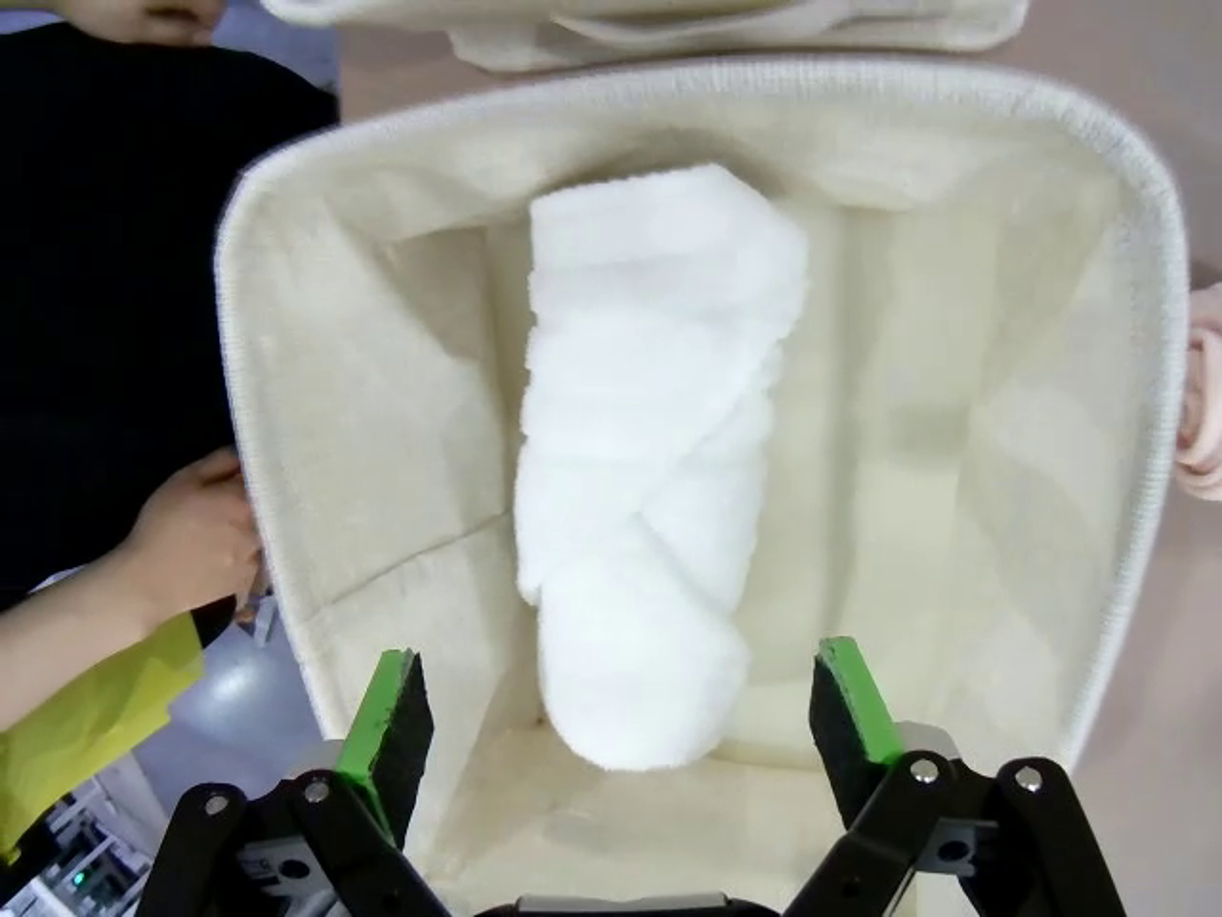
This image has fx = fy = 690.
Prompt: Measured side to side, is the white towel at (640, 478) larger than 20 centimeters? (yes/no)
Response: No

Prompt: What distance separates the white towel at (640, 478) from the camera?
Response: 20.6 centimeters, roughly.

